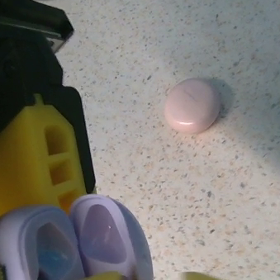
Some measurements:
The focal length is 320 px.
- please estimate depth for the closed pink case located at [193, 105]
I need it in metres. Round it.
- ~0.27m
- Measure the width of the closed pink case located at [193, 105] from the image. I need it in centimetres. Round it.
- ~5cm
